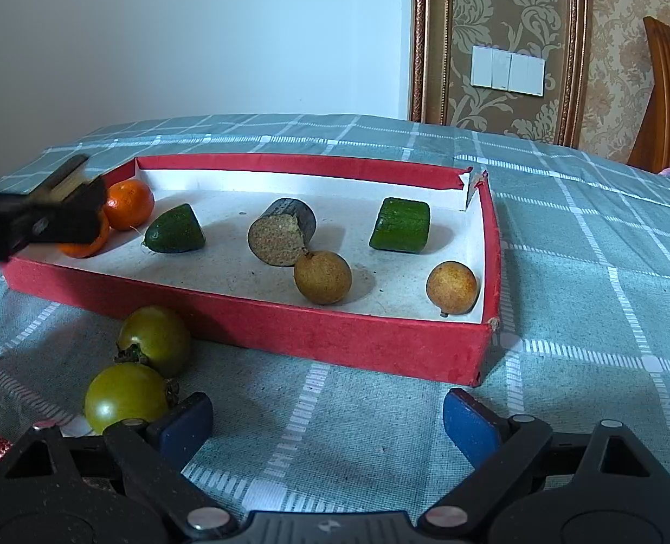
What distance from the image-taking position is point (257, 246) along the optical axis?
0.238 metres

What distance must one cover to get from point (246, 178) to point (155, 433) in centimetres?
28.1

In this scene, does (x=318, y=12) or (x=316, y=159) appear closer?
(x=316, y=159)

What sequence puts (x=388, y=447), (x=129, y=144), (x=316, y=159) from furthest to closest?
(x=129, y=144), (x=316, y=159), (x=388, y=447)

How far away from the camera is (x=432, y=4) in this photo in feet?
2.162

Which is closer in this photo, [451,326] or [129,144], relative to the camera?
[451,326]

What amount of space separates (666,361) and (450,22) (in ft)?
2.476

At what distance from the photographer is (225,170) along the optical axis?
342 millimetres

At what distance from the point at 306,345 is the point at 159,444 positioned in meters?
0.090

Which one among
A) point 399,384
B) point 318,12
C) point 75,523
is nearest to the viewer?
point 75,523

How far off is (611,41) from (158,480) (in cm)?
114.6

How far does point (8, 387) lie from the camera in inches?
6.05

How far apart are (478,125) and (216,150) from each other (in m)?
0.583

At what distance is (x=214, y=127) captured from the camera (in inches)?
23.12

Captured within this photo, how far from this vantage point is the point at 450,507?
0.056 meters

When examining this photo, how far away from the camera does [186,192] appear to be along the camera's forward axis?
35.0 cm

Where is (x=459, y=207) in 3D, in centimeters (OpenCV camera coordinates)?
(9.7, -5.2, 30.5)

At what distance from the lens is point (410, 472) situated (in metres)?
0.132

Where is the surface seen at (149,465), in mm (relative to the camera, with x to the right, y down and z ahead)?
(-36, 37, 67)

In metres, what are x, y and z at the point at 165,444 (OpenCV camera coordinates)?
(-0.042, 0.042, 0.088)

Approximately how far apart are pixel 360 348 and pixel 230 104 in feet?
2.793

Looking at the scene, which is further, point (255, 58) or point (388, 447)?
point (255, 58)

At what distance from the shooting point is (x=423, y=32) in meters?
0.689
